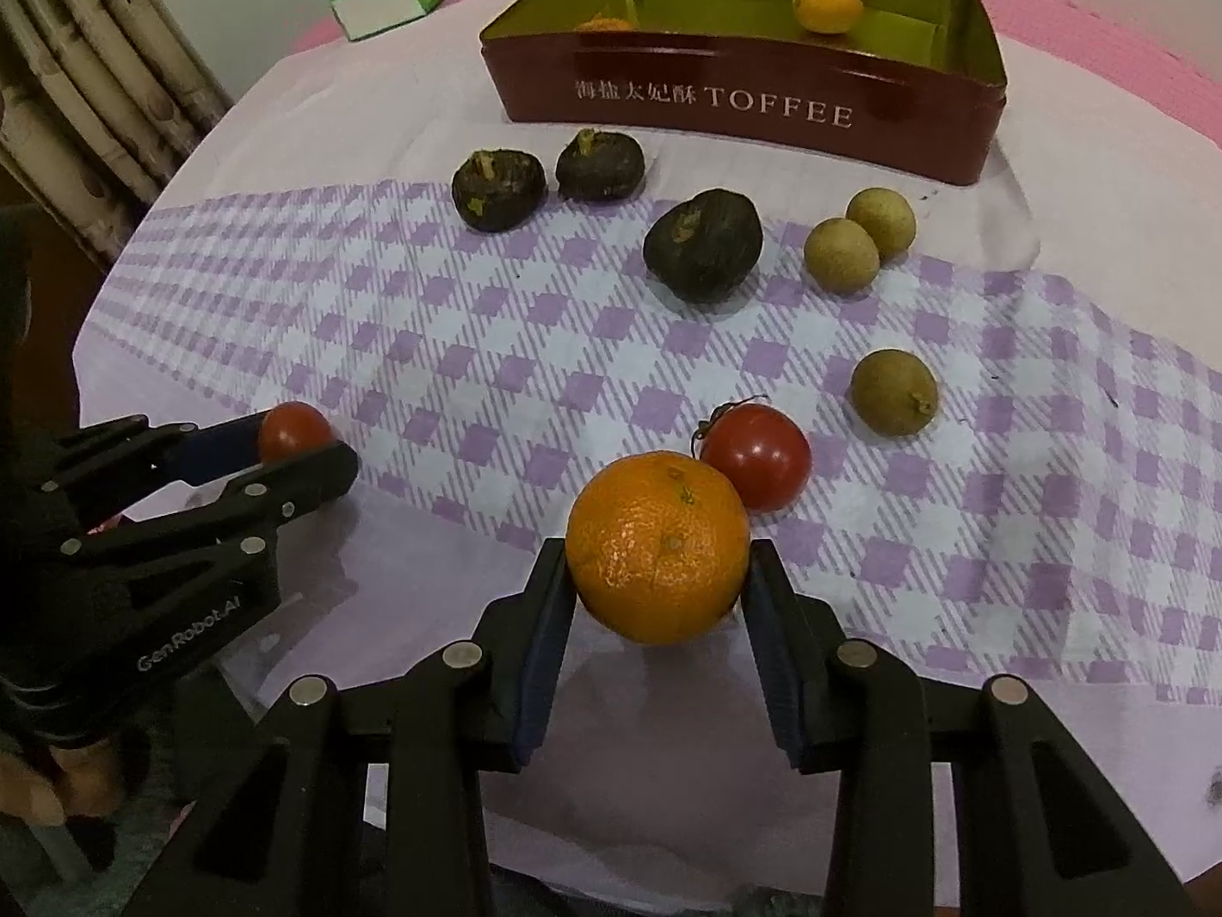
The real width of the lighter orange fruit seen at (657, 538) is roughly 38 millimetres.
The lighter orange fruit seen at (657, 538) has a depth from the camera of 101 millimetres.
